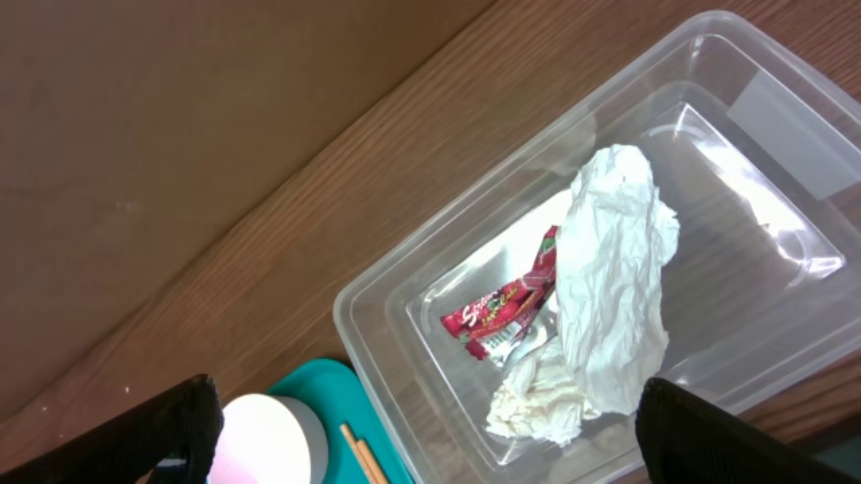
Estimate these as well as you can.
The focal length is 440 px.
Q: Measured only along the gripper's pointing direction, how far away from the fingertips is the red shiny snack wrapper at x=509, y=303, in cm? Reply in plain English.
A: The axial distance from the jaws to the red shiny snack wrapper at x=509, y=303 is 20.8 cm.
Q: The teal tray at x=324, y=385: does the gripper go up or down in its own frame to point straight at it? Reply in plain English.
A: For pointing at the teal tray at x=324, y=385, the required vertical shift in the gripper frame is down.
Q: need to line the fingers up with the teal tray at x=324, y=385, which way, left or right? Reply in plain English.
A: The teal tray at x=324, y=385 is positioned to the gripper's left.
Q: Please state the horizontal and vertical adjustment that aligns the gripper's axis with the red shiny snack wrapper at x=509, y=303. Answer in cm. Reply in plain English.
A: The alignment correction needed for the red shiny snack wrapper at x=509, y=303 in the end effector's frame is 6.0 cm right and 10.9 cm down.
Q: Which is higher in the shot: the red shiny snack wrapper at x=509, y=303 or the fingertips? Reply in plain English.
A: The red shiny snack wrapper at x=509, y=303 is higher in the shot.
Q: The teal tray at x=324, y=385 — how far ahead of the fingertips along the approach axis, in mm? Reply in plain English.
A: Ignoring sideways offset, the teal tray at x=324, y=385 is ahead of the fingertips along the tool axis by 257 mm.
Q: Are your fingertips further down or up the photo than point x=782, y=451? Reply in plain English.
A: The fingertips are further up in the photo.
